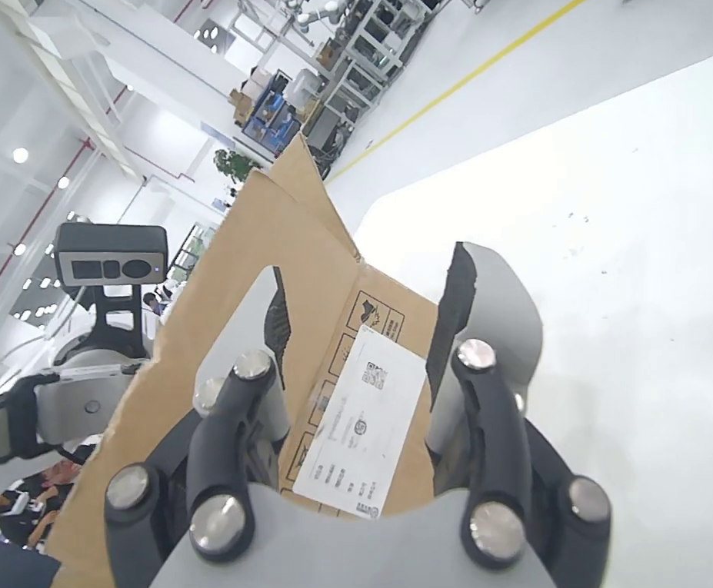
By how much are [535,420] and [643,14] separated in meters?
1.845

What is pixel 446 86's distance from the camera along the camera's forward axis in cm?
286.9

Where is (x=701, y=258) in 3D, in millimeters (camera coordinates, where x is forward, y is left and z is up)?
(229, -231, 23)

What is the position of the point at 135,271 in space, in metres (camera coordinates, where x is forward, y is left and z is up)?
(0.249, 0.150, 0.015)

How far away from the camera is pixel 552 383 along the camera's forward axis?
287 millimetres

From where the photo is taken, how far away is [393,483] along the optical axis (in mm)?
243

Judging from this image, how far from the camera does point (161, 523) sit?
0.219 ft

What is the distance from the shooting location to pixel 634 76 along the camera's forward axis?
3.915 feet

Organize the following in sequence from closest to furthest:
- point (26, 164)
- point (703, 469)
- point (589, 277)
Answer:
point (703, 469)
point (589, 277)
point (26, 164)

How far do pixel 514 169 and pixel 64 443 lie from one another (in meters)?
0.513

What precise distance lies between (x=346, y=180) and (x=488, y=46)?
2.164m

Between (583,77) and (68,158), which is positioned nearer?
(583,77)

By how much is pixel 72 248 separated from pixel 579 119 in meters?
0.493

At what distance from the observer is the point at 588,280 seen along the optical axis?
0.980 feet

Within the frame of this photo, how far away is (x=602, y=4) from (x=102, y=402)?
234.9 cm

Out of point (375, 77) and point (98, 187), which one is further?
point (98, 187)

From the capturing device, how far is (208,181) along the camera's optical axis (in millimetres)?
6722

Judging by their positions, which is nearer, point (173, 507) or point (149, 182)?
point (173, 507)

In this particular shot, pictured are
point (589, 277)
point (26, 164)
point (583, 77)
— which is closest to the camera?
point (589, 277)

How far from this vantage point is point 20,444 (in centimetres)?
20.2

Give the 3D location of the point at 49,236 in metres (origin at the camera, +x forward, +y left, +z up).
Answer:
(6.264, 5.336, 0.990)

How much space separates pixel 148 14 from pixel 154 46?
45.0 centimetres

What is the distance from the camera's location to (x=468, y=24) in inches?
124.40
